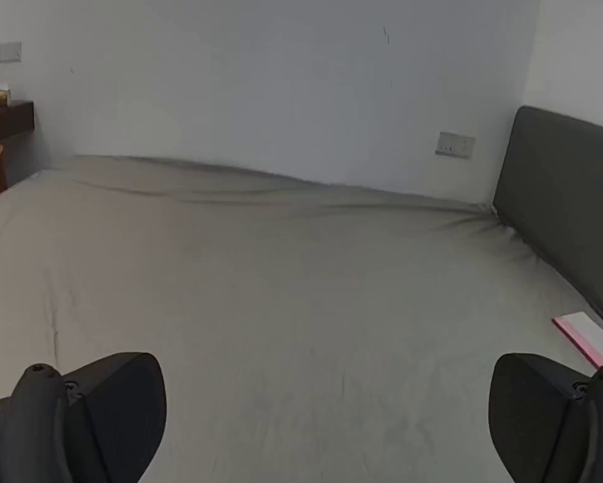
- Checking: how far is the spot at (486, 55) from my camera right now? Use cm. No need to be exact.
= 119
- Along the viewing direction, how far away is the spot at (106, 229)? Use cm. No need to be exact.
= 91
- How far from the spot at (561, 85) is the spot at (301, 83)? Use cm. No need to be exact.
= 105
- If you stretched a string from the spot at (311, 182) straight to the spot at (106, 229), how long would it be? Use cm. No need to be exact.
= 84
- Please report the distance between the lens and the spot at (210, 98). Use cm. No need to be exact.
= 132
- Check: the spot at (149, 288) nearer than 36cm to camera?
= No.
- Any idea how far the spot at (149, 288) is from the spot at (210, 98)? Use cm. No need to be exact.
= 90
